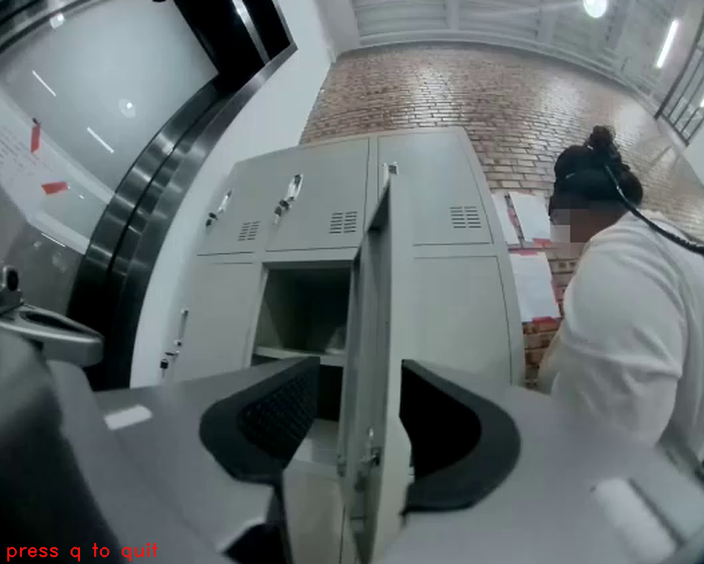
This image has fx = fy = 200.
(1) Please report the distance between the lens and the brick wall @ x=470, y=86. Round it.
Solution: Approx. 126 cm
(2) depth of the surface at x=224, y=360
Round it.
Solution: Approx. 44 cm
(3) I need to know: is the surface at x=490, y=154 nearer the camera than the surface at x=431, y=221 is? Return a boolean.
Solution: False
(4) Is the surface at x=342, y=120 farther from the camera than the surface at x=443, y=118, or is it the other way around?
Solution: The surface at x=342, y=120
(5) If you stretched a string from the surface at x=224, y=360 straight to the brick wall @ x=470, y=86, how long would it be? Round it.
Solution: Approx. 268 cm
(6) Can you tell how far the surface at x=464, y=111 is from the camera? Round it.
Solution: Approx. 114 cm
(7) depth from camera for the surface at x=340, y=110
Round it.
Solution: Approx. 141 cm
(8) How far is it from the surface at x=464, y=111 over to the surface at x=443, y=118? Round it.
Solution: Approx. 24 cm
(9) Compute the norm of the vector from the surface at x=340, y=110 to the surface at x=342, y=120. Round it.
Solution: Approx. 19 cm
